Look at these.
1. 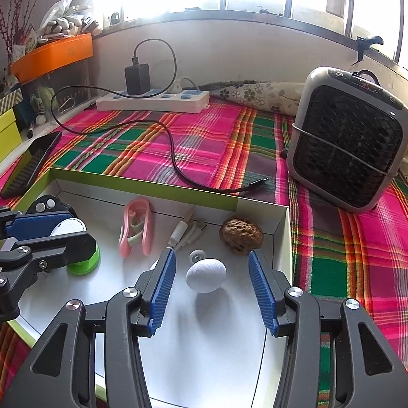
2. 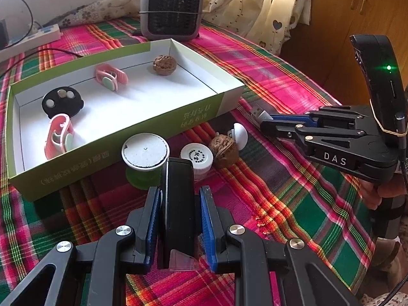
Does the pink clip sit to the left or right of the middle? left
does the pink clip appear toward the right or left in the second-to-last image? left
